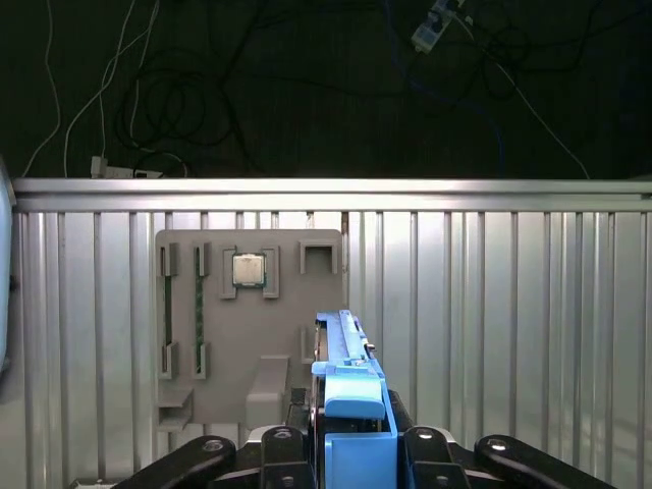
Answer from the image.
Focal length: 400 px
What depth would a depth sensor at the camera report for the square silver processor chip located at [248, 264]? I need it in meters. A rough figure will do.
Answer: 0.44 m or so.
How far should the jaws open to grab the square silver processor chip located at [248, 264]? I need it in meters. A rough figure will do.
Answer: Approximately 0.03 m.
